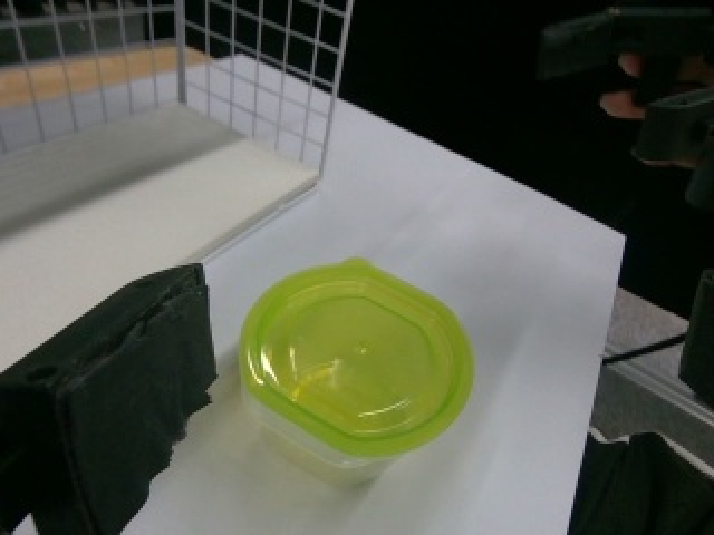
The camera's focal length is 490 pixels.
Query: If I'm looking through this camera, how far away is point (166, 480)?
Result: 0.221 m
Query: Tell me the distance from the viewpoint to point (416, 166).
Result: 0.497 m
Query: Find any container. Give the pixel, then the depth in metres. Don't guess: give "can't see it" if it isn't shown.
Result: (358, 362), 0.219 m
